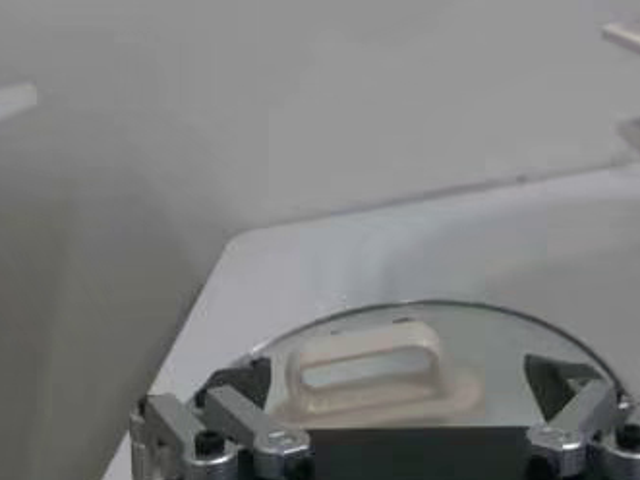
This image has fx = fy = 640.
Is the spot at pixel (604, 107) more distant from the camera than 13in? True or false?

True.

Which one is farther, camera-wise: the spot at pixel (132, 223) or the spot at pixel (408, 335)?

The spot at pixel (132, 223).

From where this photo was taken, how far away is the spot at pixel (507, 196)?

26.0in.

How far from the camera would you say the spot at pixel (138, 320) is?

32.3in.

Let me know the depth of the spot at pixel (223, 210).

29.2in.

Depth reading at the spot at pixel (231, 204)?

29.0in.

